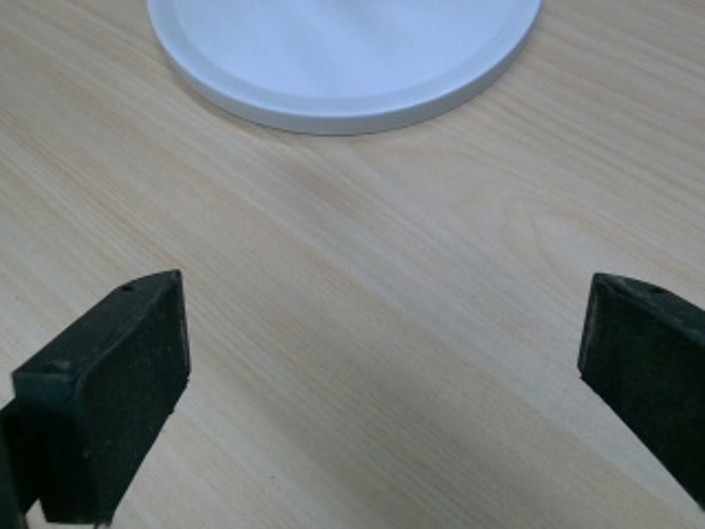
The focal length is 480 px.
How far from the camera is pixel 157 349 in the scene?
0.083 m

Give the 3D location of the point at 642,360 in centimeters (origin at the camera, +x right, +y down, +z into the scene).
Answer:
(5.0, 1.6, 8.3)

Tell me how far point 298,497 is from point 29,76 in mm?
242

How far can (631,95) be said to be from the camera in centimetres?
22.7

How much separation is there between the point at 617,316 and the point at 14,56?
0.985 ft

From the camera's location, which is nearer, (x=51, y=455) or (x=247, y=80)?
(x=51, y=455)

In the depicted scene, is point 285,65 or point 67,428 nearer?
point 67,428

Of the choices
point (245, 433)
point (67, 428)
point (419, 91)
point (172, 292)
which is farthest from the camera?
point (419, 91)

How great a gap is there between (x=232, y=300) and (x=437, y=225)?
9.0cm

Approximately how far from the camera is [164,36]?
23.4 cm

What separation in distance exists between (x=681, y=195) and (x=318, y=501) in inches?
7.60

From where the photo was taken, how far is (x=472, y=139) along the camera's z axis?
8.61 inches

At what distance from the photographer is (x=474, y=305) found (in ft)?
0.619

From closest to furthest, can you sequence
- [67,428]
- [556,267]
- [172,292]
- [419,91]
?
1. [67,428]
2. [172,292]
3. [556,267]
4. [419,91]

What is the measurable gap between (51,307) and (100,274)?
22mm

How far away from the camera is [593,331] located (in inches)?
3.74

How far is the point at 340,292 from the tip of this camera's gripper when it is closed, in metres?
0.080

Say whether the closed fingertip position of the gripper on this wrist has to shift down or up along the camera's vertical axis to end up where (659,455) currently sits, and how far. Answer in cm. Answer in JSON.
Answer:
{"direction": "down", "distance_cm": 2.5}

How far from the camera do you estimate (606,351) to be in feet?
0.300

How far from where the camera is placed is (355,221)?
0.204 m

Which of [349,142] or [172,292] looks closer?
[172,292]

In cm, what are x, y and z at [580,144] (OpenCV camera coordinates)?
(10.3, -5.4, 21.7)

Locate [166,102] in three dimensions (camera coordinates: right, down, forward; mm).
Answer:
(-91, -79, 232)

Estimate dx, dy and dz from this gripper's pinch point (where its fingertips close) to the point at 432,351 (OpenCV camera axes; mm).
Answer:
(24, 27, 69)

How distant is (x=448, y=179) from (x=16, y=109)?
0.214m

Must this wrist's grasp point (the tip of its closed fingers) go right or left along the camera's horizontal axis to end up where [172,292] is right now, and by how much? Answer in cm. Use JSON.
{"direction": "left", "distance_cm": 4.0}

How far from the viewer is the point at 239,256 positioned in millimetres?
199
